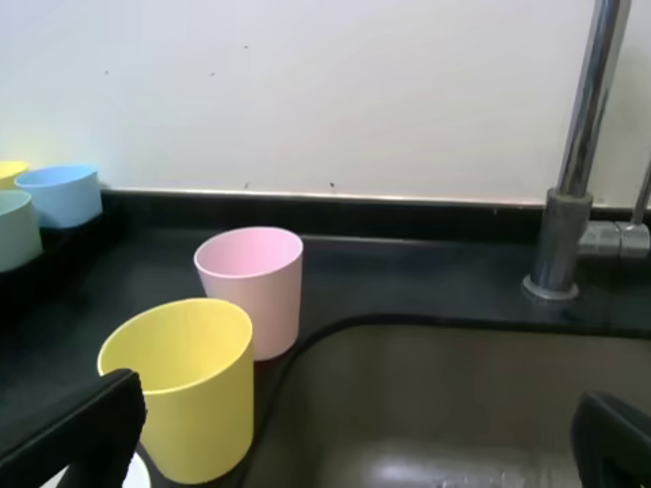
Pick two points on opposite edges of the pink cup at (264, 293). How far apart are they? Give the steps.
True size ≈ 6.8 cm
Edges: (204, 290), (299, 295)
Apparent size = sqrt((299 - 204)^2 + (295 - 290)^2) = 95 px
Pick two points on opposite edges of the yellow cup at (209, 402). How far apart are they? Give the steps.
True size ≈ 10.0 cm
Edges: (152, 309), (242, 457)
Apparent size = sqrt((242 - 152)^2 + (457 - 309)^2) = 173 px
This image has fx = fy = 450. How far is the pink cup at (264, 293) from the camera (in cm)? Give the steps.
Depth = focal length * true size / apparent size = 450 * 6.8 / 95 = 32.2 cm
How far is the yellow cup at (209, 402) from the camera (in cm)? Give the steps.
Depth = focal length * true size / apparent size = 450 * 10.0 / 173 = 26.0 cm
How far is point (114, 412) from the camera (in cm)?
8.6
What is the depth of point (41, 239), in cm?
43.0
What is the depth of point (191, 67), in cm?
46.1
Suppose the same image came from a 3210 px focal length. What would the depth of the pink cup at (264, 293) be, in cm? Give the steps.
Depth = focal length * true size / apparent size = 3210 * 6.8 / 95 = 229.8 cm
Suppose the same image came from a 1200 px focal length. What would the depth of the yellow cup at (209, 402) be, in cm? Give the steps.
Depth = focal length * true size / apparent size = 1200 * 10.0 / 173 = 69.4 cm
